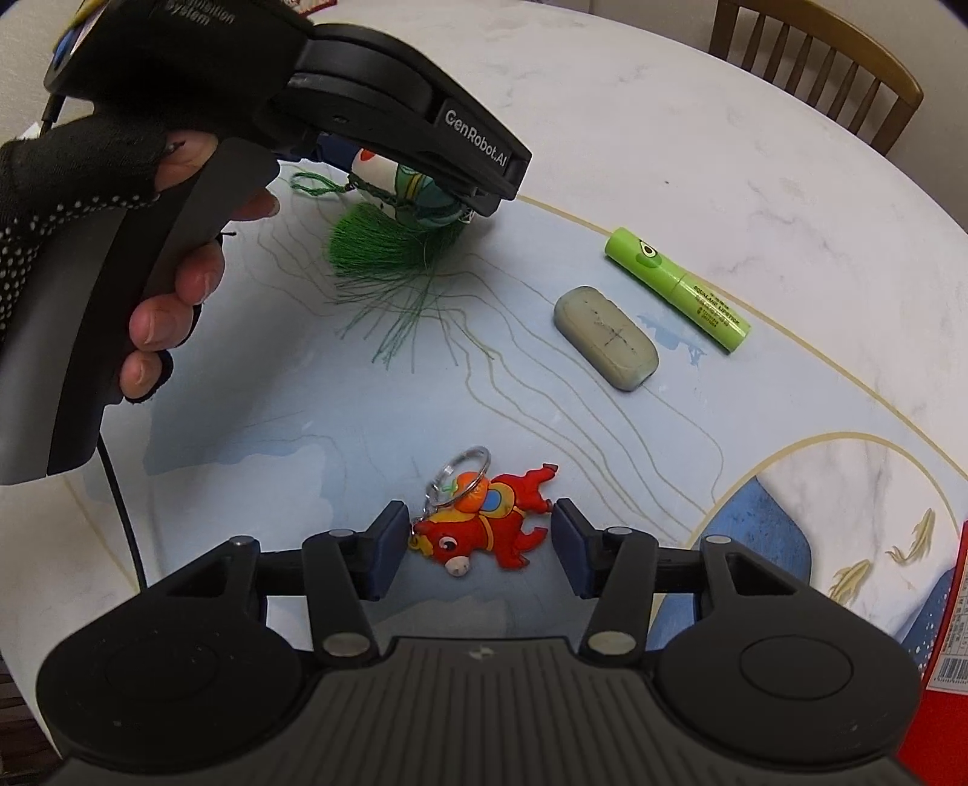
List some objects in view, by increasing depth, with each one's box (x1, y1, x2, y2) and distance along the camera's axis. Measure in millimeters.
1. red horse keychain: [410, 447, 558, 577]; 169 mm
2. grey soap bar: [554, 287, 659, 391]; 179 mm
3. green lip balm tube: [605, 228, 750, 352]; 188 mm

